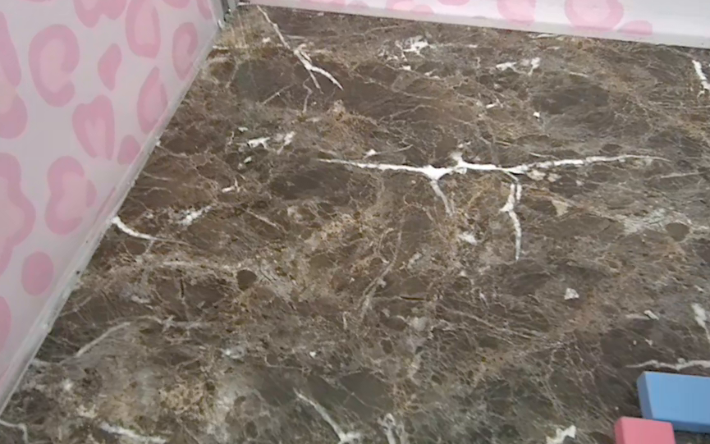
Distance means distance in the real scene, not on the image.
distance from the spot at (155, 136) to the spot at (223, 418) is roughly 269 millimetres
The distance between the lens and the spot at (155, 136) is 513 millimetres.
The distance from the spot at (232, 338) to the spot at (380, 52) is 318 millimetres.
Looking at the spot at (673, 122) and the spot at (548, 272), the one further back is the spot at (673, 122).
Measured from the camera, the spot at (651, 144) is 471 millimetres away.
The distance from the camera to the spot at (380, 52) is 565 millimetres.
